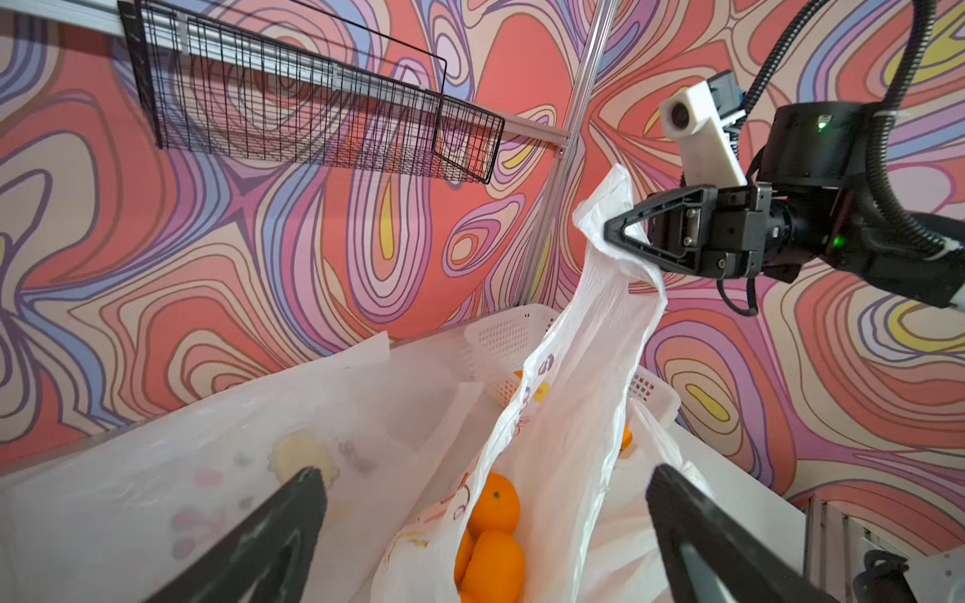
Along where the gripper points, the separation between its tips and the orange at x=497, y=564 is 13.9 cm.
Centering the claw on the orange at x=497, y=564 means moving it 1.4 cm right and 31.5 cm down.
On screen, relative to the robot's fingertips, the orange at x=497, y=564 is lower.
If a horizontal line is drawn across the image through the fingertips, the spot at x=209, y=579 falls below it.
